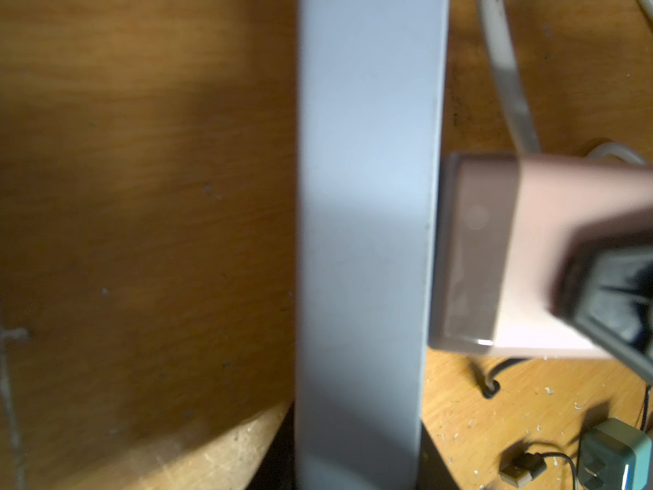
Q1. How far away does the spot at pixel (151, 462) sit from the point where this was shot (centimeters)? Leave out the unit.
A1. 8.9

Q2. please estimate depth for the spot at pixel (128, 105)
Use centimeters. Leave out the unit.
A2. 7.9

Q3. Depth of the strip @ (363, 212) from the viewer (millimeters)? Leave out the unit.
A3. 50

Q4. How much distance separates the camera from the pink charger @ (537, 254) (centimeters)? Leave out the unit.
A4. 5.7

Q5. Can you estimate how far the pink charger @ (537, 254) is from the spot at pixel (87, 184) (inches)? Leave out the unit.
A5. 4.4

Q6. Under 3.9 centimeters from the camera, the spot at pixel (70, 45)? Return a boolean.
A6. False

